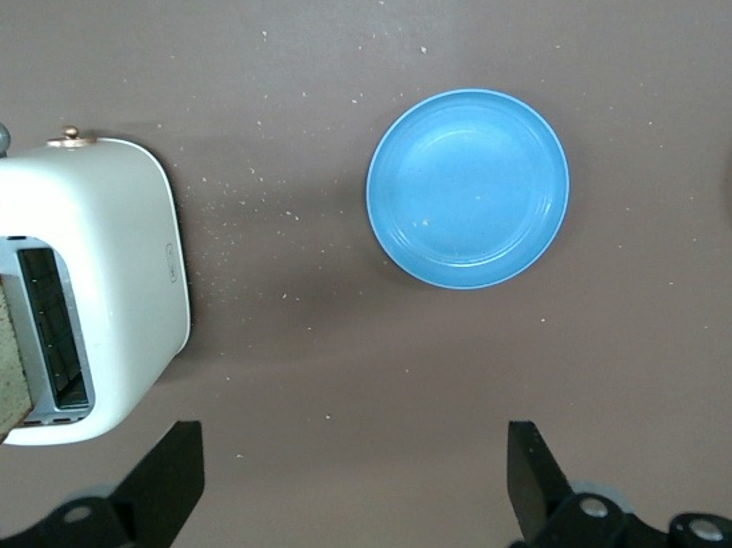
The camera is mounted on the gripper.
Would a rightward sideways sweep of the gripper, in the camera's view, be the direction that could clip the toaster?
no
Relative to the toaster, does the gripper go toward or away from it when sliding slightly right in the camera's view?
away from
